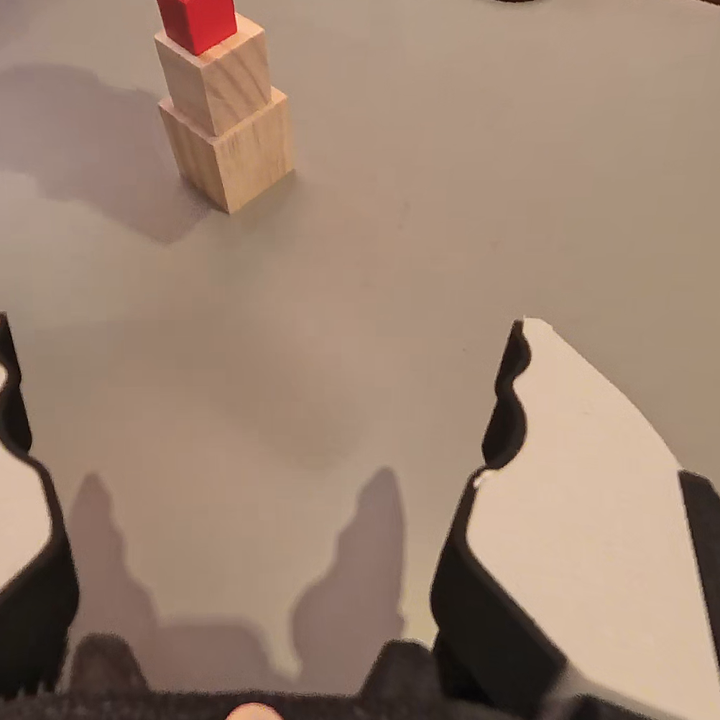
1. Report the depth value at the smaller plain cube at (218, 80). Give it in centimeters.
26.0 cm
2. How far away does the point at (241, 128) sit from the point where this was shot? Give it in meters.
0.286 m
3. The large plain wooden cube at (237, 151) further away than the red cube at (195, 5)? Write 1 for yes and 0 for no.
1
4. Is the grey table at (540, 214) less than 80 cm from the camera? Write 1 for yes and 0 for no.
1
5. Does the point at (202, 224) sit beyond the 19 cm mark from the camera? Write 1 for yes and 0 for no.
1
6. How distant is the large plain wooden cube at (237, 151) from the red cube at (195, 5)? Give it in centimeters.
7.3 cm
